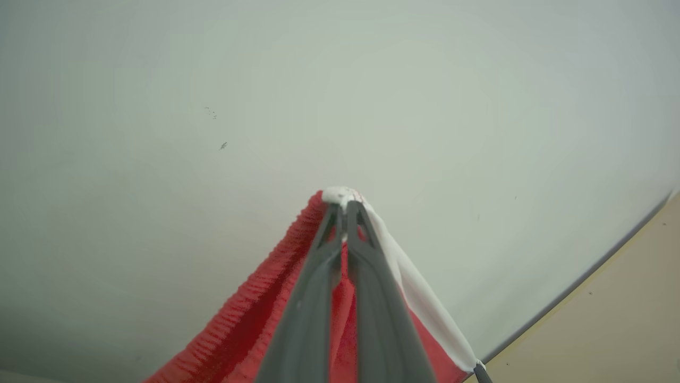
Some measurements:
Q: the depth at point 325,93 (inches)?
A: 12.1 in
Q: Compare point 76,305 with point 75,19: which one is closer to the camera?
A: point 75,19
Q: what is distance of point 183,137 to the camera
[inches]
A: 10.7 in
